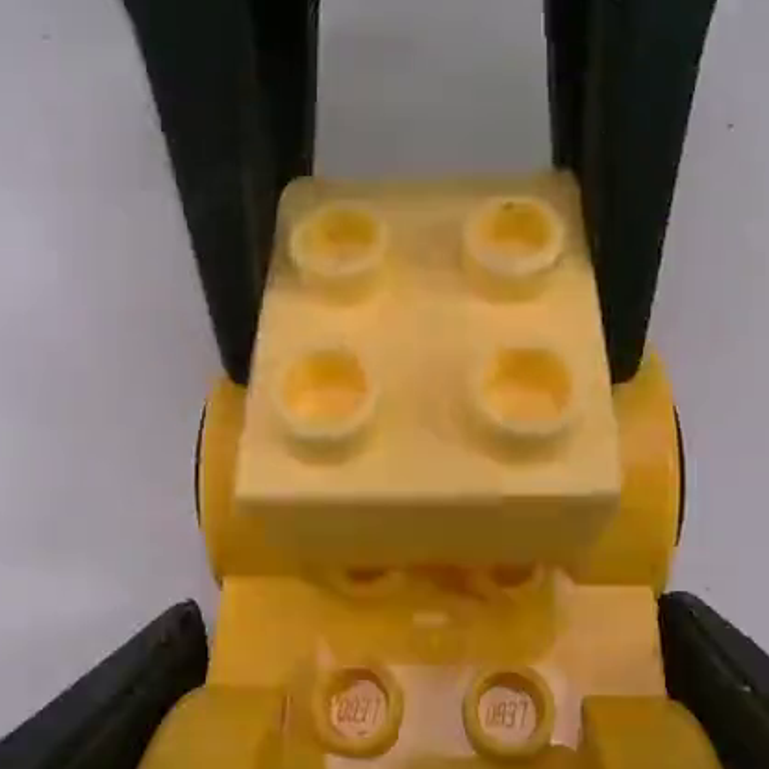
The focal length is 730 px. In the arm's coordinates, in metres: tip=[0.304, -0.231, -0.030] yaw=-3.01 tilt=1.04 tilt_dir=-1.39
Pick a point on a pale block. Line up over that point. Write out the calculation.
Pale block: at (427, 358)
Going straight down, the gripper lands at: (432, 638)
Error right in the image ≈ 0.003 m
Error up in the image ≈ 0.015 m
Image right, in the arm's axes = (cos(yaw), sin(yaw)) = (cos(-3.01), sin(-3.01)) = (-0.991, -0.131)
Image up, in the arm's axes = (-sin(yaw), cos(yaw)) = (0.131, -0.991)
Move = error right · image right + error up · image up = 0.003 · (-0.991, -0.131) + 0.015 · (0.131, -0.991) = (-0.001, -0.015) m
Goal = tip + move = (0.304, -0.231) + (-0.001, -0.015) = (0.303, -0.246) m
Distance to move = √((-0.001)² + (-0.015)²) = 0.015 m
Already lined up (within 0.02 m)? 0.015 < 0.02, so yes
